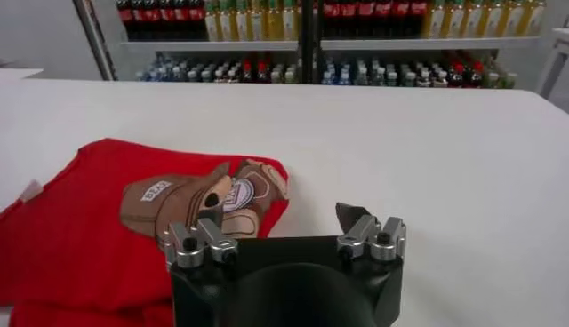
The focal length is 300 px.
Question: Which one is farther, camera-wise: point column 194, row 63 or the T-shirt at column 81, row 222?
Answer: It would be point column 194, row 63.

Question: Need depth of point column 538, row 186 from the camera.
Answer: Roughly 34.8 cm.

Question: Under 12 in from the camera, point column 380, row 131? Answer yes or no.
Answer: no

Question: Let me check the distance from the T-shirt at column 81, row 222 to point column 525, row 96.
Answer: approx 74.7 cm

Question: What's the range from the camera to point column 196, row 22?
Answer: 136.4 cm from the camera.

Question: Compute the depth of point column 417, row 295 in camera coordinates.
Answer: Approximately 24.1 cm.

